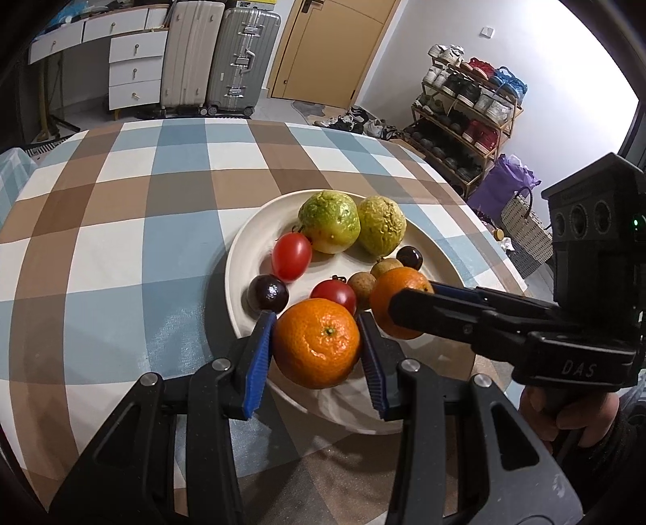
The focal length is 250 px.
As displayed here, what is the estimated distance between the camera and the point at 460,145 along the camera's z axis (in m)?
1.67

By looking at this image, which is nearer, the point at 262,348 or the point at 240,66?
the point at 262,348

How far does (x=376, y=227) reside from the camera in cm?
23.6

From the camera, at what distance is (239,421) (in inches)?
5.14

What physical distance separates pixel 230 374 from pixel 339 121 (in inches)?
85.44

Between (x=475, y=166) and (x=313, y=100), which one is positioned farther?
(x=313, y=100)

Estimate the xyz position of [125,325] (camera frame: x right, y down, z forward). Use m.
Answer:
(-0.143, 0.055, 0.140)

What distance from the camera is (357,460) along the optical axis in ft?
0.43

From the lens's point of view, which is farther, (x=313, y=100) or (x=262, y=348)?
(x=313, y=100)

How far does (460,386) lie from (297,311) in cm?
7.5

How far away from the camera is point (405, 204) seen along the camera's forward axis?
1.266 ft

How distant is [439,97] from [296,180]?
2088 mm

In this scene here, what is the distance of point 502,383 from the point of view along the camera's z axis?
20.8 cm

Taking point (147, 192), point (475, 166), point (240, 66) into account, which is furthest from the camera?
point (475, 166)

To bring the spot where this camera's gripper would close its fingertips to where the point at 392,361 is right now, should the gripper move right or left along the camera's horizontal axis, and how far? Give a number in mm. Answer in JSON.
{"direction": "right", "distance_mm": 28}

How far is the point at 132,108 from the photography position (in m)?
1.22

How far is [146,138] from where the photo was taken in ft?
0.96

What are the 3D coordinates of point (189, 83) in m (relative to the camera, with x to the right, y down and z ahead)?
(-0.832, -1.116, 1.193)

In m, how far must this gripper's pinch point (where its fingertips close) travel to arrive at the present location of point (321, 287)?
0.05

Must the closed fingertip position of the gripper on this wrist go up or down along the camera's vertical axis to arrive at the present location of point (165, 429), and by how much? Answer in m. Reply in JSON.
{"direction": "down", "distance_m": 0.021}

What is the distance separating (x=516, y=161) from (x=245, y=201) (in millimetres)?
1863

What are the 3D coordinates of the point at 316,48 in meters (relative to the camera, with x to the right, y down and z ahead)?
(0.004, -2.055, 1.867)

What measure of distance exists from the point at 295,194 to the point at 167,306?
0.16 m

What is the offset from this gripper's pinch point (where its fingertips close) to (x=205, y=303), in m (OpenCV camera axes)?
(-0.087, 0.005, 0.048)

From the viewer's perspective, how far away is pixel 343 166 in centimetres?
40.0

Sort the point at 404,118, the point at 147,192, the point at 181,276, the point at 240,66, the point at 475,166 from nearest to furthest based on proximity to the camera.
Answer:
1. the point at 181,276
2. the point at 147,192
3. the point at 240,66
4. the point at 475,166
5. the point at 404,118

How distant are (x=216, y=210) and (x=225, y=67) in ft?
5.32
